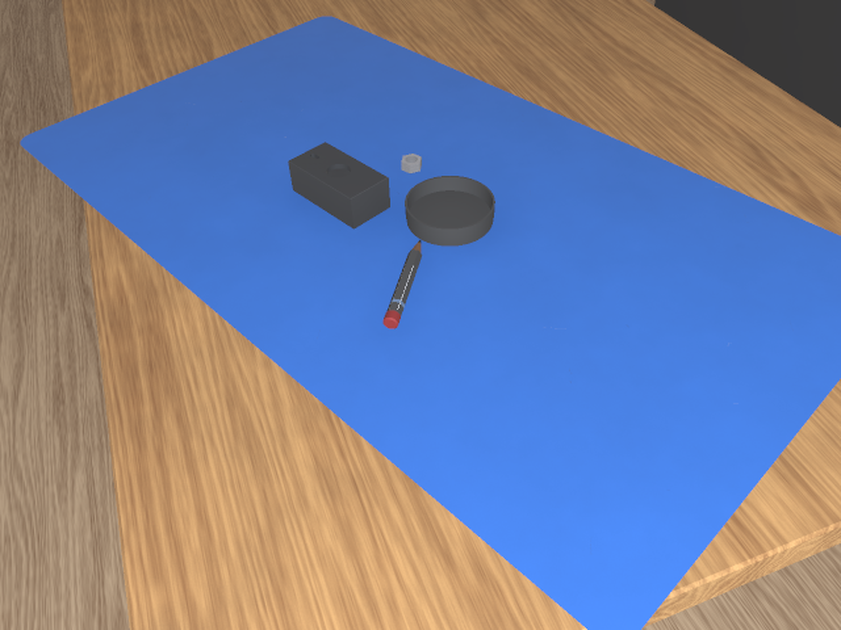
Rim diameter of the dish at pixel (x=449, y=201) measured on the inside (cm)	6.6 cm
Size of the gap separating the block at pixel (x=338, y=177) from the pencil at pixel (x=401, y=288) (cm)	5.2 cm
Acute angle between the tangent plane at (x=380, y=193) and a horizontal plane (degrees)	90 degrees
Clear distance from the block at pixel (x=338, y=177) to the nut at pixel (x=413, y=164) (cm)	4.3 cm
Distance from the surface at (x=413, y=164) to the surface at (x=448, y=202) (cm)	5.7 cm
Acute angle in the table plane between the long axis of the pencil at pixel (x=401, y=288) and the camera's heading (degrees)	14 degrees
